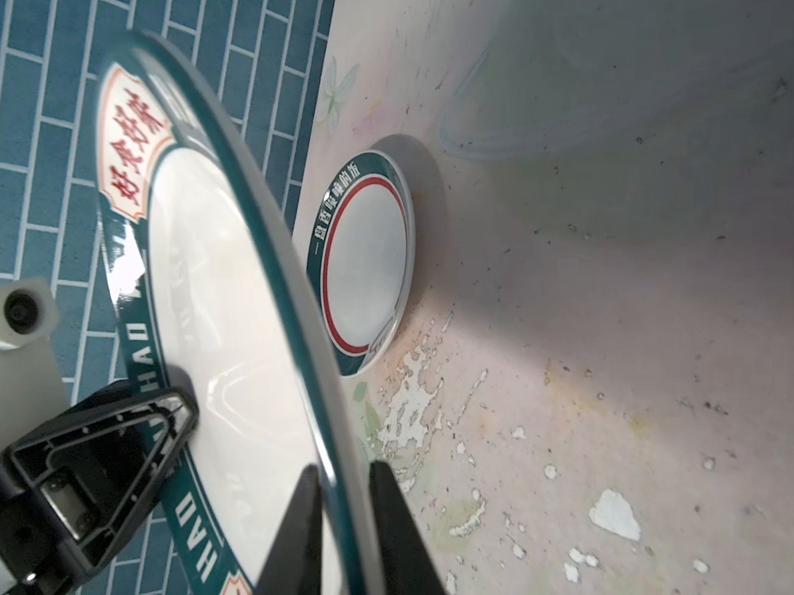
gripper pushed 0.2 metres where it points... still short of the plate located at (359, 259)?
Yep

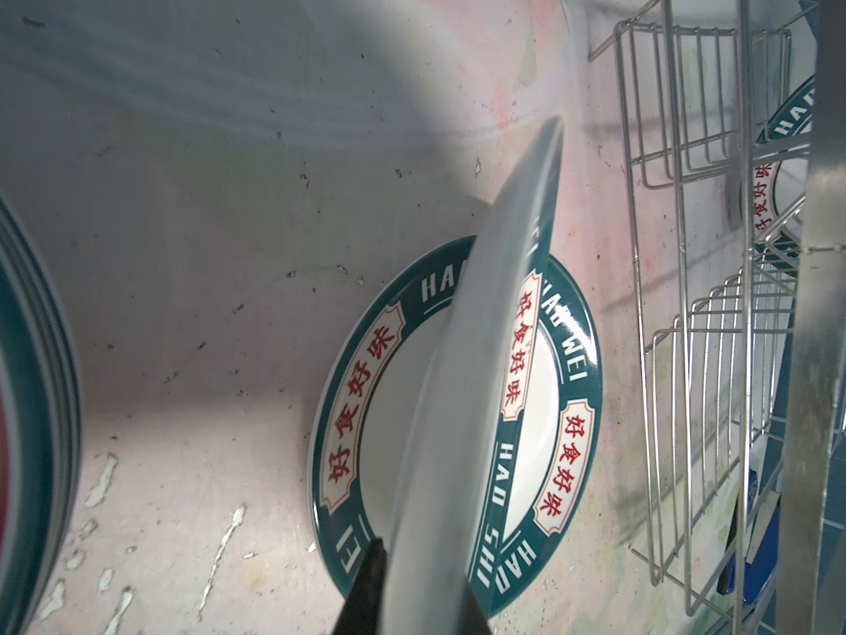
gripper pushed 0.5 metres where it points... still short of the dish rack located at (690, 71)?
Nope

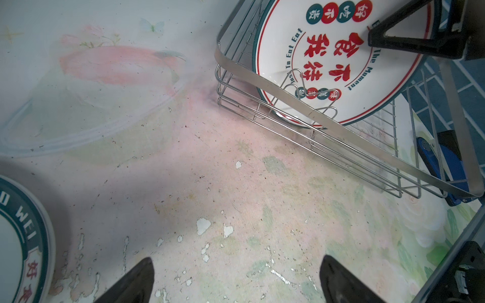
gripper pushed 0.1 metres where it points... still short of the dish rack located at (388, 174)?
Yep

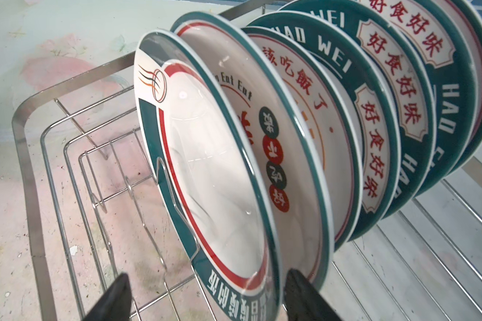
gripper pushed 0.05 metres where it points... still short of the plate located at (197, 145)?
Yep

